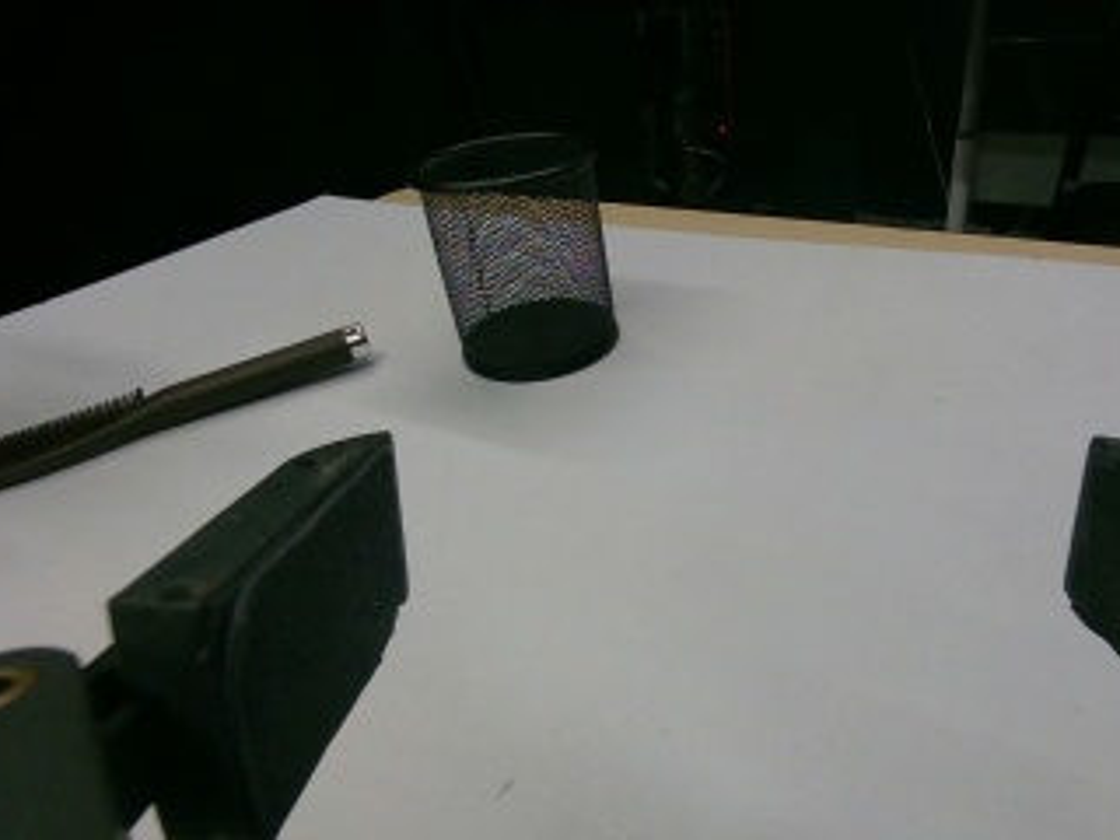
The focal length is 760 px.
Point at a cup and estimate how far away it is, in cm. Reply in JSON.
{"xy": [505, 187], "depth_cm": 31.8}
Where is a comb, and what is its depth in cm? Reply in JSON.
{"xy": [22, 456], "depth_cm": 34.1}
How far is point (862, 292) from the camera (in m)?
0.420
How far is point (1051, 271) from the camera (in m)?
0.419
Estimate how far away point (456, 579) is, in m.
0.263
